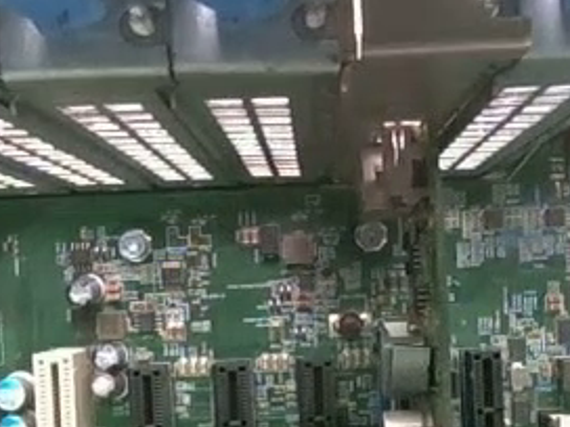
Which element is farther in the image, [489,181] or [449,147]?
[489,181]

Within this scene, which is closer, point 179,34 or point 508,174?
point 179,34

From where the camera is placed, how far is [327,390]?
0.195 metres

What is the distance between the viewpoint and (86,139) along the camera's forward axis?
0.460 feet

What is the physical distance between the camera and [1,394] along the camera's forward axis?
199 millimetres

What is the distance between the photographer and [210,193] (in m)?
0.209

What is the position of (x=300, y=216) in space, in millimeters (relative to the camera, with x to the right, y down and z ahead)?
(4, 1, 207)

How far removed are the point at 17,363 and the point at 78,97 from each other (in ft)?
0.378

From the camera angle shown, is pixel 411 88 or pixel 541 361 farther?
pixel 541 361

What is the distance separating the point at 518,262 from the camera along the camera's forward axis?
0.204 m

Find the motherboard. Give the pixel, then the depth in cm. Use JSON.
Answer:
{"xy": [250, 315], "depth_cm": 20.5}

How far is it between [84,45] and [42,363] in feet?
0.371

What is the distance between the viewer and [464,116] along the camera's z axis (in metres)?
0.134

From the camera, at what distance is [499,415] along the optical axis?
0.194m

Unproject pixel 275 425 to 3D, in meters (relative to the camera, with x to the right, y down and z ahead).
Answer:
(-0.002, 0.053, 0.203)

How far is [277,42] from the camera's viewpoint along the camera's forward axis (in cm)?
10.1

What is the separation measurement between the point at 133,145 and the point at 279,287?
0.071 metres

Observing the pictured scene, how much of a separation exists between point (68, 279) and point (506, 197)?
0.111 meters
